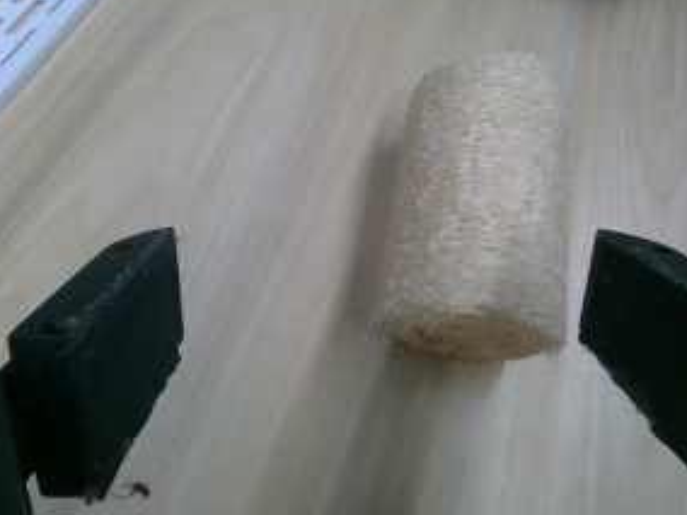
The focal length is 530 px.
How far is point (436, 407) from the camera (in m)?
0.148
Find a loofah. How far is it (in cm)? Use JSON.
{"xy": [482, 206], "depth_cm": 12.6}
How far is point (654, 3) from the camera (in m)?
0.233
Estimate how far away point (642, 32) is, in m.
0.223
